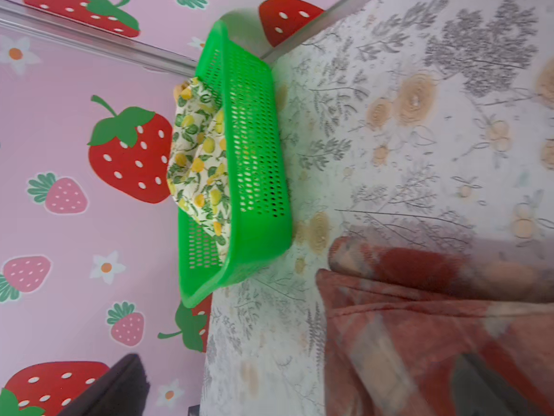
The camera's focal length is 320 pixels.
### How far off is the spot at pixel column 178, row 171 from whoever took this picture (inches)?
21.8 inches.

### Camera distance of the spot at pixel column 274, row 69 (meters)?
0.511 meters.

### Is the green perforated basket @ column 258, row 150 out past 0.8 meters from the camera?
No.

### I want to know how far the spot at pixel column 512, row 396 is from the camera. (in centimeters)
7.2 centimeters.

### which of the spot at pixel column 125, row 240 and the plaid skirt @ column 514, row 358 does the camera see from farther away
The spot at pixel column 125, row 240.

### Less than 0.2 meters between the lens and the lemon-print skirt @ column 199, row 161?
No.

